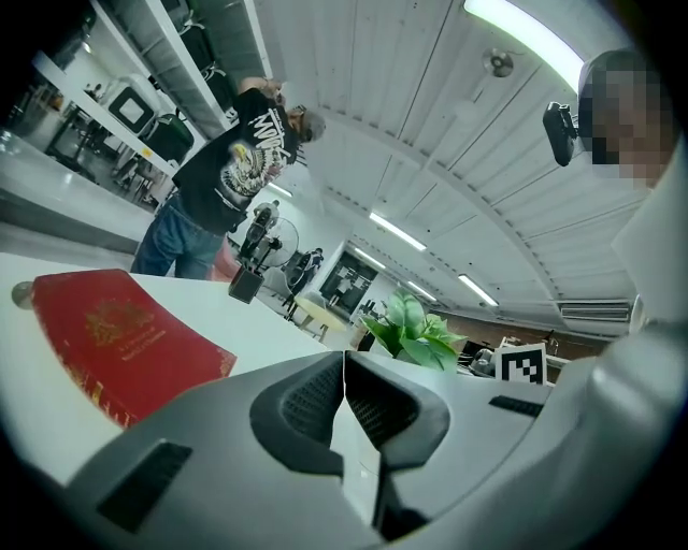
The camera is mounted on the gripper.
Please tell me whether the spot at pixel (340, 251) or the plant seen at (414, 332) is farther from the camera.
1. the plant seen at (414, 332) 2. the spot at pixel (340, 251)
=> 2
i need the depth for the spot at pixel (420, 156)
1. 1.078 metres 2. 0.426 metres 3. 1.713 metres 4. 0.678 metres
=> 3
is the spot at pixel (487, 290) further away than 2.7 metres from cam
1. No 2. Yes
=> 2
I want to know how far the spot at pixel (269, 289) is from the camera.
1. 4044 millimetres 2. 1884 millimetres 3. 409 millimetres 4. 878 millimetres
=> 2
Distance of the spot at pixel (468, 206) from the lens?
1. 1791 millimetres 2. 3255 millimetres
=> 1
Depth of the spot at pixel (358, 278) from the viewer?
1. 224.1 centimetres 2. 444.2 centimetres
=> 2
